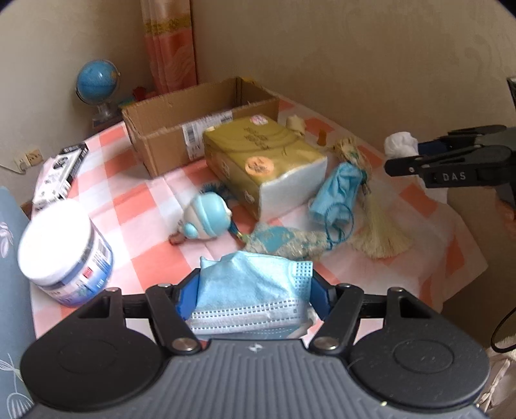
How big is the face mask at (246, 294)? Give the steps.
Physical span ≈ 6.1 cm
Opposite edges: (197, 291), (309, 300)
Apparent span = √((309 − 197)² + (300 − 291)²) = 112 px
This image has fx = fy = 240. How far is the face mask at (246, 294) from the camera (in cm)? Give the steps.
Depth = focal length × physical span ÷ apparent span = 240 × 6.1 ÷ 112 = 13.1 cm
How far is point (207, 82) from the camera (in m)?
0.795
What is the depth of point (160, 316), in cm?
7.4
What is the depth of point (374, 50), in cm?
28.5
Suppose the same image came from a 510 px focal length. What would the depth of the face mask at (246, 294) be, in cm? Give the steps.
Depth = focal length × physical span ÷ apparent span = 510 × 6.1 ÷ 112 = 27.8 cm
